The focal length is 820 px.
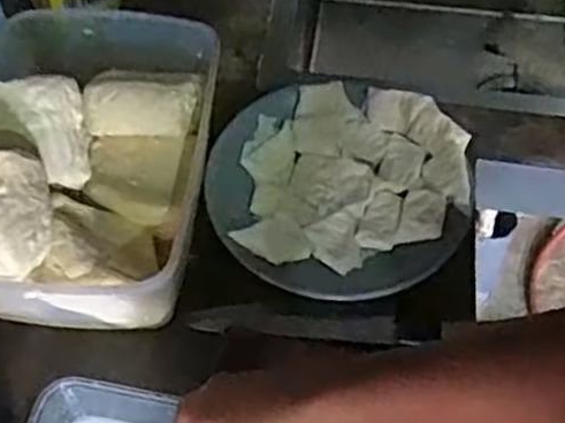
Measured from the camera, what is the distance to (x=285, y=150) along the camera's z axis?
2.333 ft

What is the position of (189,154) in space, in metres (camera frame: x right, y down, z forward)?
(-0.075, -0.046, 0.663)

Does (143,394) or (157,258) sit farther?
(157,258)

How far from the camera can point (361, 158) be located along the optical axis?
713mm

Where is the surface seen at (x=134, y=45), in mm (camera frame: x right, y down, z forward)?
(-130, -146, 722)

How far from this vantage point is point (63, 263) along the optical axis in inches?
22.08

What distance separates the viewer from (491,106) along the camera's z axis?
77.3 cm

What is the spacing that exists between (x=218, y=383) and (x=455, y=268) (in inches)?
9.17

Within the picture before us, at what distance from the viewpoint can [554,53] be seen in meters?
1.111

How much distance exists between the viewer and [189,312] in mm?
641

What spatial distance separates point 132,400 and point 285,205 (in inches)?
8.11

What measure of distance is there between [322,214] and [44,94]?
9.32 inches

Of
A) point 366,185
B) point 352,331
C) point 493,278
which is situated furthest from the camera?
point 493,278

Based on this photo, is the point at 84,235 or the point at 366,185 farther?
the point at 366,185

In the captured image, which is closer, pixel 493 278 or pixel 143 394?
pixel 143 394

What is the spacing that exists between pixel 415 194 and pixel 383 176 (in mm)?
34

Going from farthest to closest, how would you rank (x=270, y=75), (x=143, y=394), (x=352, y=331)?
(x=270, y=75), (x=352, y=331), (x=143, y=394)

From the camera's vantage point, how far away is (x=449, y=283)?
63.4 cm

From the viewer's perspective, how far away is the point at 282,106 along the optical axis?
725 millimetres

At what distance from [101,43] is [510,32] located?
61.9 cm

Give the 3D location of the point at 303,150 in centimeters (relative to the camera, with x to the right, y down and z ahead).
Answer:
(1.8, -5.4, 71.5)

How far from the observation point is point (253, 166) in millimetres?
700

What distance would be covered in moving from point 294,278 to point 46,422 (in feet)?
0.674
